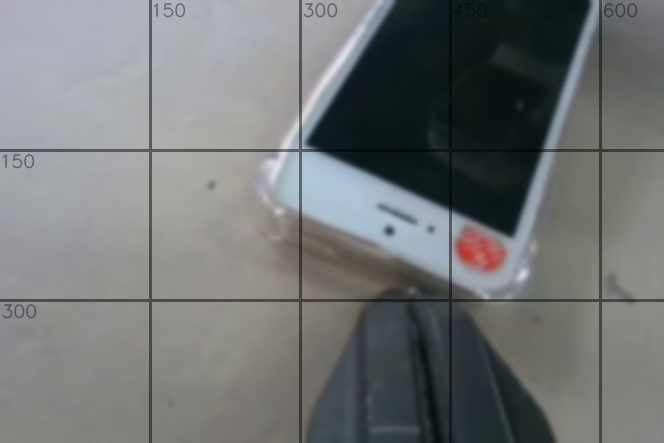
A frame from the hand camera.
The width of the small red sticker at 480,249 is 11 mm.
